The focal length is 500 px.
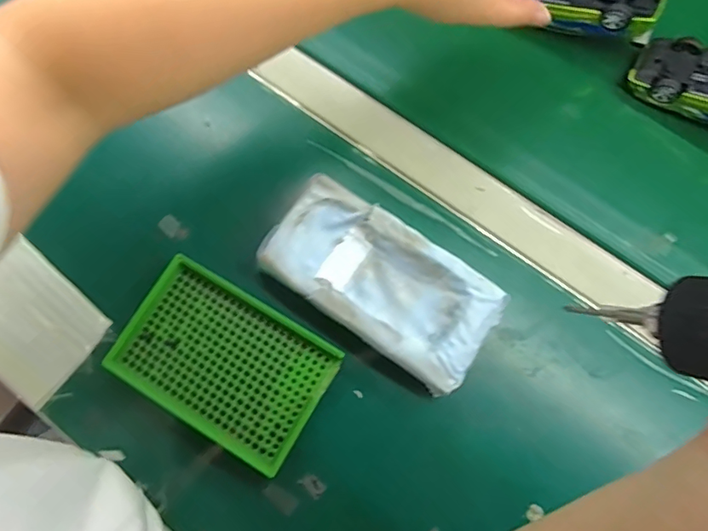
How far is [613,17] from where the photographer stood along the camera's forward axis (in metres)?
0.389

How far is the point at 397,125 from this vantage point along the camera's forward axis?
405mm

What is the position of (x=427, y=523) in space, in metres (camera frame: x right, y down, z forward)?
(0.048, 0.171, 0.341)

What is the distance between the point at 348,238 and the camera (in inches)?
14.03

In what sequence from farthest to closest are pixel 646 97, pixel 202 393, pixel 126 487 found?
1. pixel 646 97
2. pixel 202 393
3. pixel 126 487

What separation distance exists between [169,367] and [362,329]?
0.137m

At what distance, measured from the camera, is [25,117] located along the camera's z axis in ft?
0.786

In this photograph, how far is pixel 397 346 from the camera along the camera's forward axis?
0.334 m

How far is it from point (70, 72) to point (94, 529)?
240 mm

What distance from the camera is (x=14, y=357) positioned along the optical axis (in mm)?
340

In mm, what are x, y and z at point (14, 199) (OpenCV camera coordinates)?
(-178, -34, 248)

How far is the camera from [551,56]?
0.430 metres

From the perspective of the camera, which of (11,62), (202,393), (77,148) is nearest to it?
(11,62)

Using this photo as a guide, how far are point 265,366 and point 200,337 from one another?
0.051 m

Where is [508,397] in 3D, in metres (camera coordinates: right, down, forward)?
(0.106, 0.091, 0.358)

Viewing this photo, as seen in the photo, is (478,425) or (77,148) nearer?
(77,148)

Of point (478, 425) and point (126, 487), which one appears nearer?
point (126, 487)

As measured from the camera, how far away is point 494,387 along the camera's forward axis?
14.26 inches

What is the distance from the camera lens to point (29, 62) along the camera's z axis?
23.1 cm

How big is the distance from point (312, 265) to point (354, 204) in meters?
0.054

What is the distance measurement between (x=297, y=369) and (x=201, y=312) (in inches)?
3.14

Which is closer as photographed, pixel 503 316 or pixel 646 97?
pixel 503 316

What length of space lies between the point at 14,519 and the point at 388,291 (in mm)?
245
